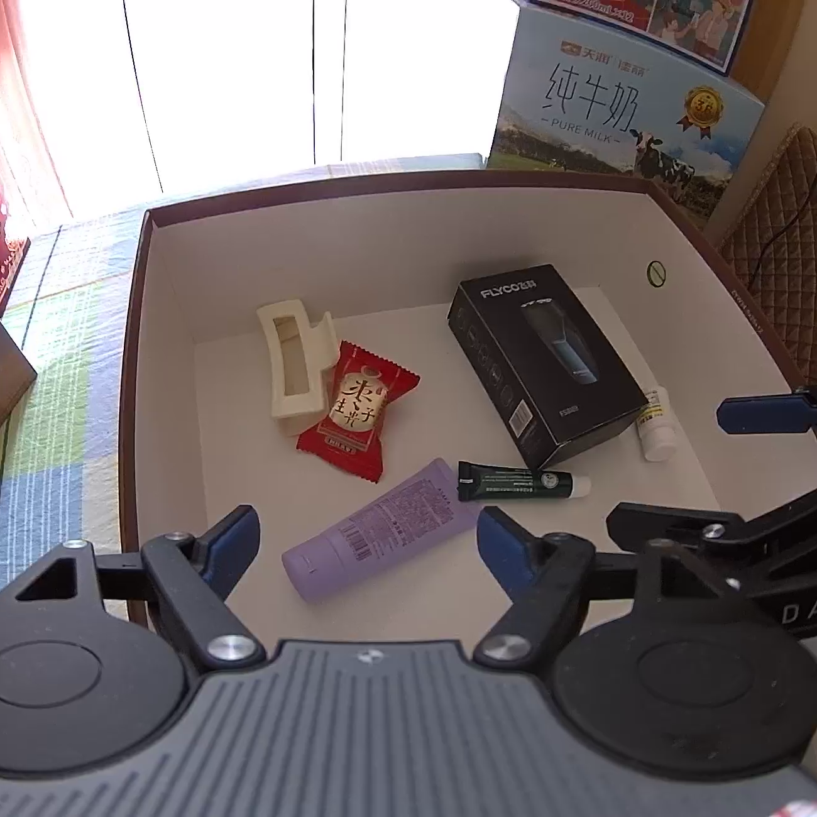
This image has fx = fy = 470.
Moving the cream hair clip only sideways to close the gap with the small white bottle seen at (x=656, y=425), does it go right or left?
right
Dragging a cursor across the photo from the right edge to the left edge, which would it pass first, the lilac tube seen at (x=379, y=531) or the green tube seen at (x=518, y=481)?
the green tube
If this photo were printed on thin paper and viewed from the printed side, on which side would the small white bottle seen at (x=656, y=425) be: left or right?
right
Going to the red candy packet seen at (x=357, y=409) after the green tube seen at (x=518, y=481), would the gripper head right or left?
left
If I poke the milk carton seen at (x=625, y=114) on its right side, will it slide toward the centre of the photo?
yes
